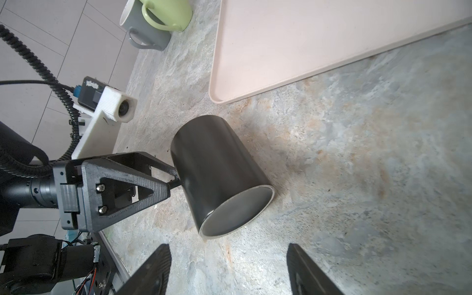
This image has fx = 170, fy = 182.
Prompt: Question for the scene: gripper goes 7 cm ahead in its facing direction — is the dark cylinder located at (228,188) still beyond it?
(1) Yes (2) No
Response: (2) No

